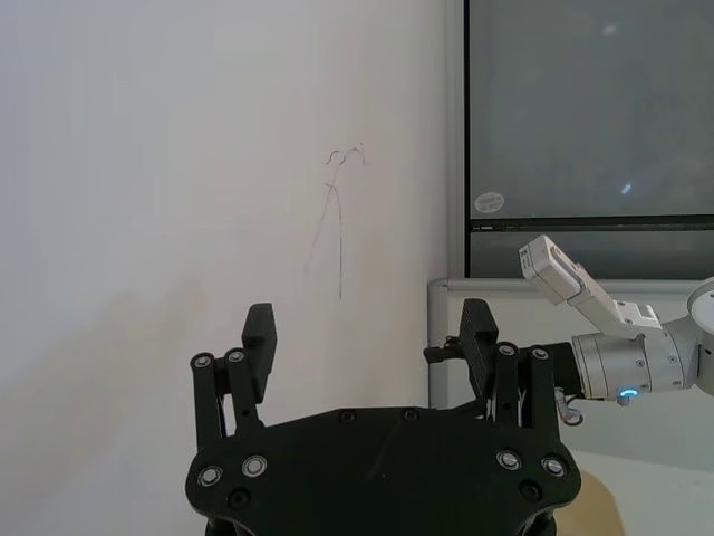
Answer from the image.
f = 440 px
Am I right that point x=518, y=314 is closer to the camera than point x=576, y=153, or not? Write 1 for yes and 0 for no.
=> 1
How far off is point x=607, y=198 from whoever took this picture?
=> 45.6 in
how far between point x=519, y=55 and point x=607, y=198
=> 17.4 in
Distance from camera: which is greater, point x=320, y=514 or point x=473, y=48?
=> point x=473, y=48
